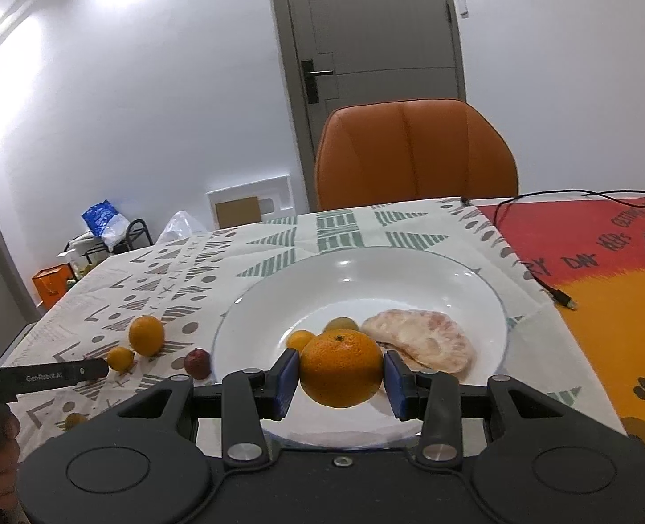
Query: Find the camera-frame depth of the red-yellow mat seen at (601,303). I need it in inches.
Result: The red-yellow mat seen at (601,303) sits about 9.1 in away.
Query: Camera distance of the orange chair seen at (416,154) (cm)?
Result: That's 74.0 cm.
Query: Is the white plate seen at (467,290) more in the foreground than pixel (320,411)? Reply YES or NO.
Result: NO
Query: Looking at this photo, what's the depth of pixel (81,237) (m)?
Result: It's 1.694 m away.
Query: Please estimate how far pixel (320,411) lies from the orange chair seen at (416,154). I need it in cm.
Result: Looks like 68.4 cm.
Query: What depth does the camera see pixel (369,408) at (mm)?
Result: 193 mm.
